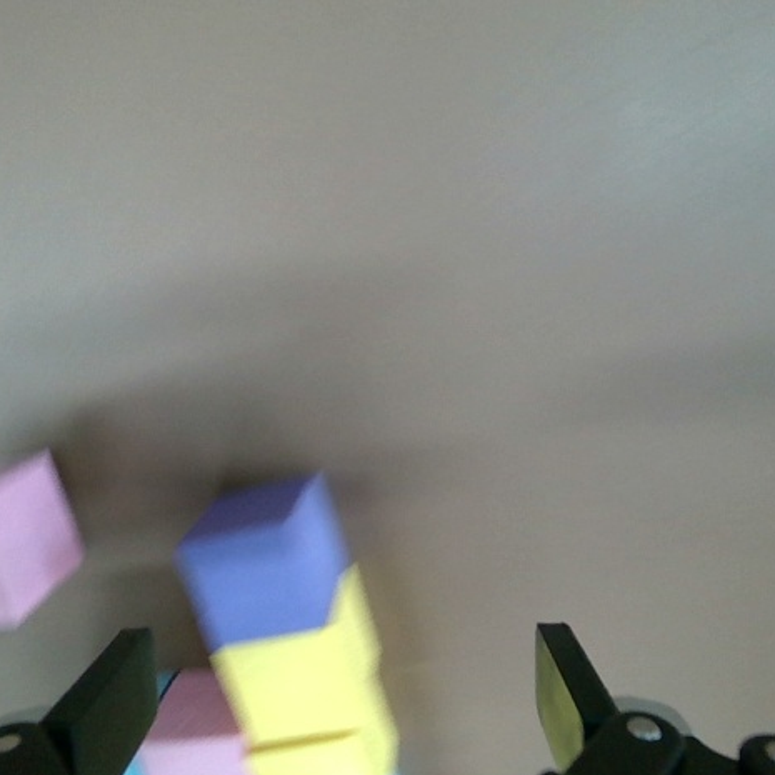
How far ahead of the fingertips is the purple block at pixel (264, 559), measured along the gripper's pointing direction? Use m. About 0.145 m
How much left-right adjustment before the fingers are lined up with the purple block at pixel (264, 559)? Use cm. Left: 4.8 cm
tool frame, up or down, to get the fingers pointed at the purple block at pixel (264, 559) Down
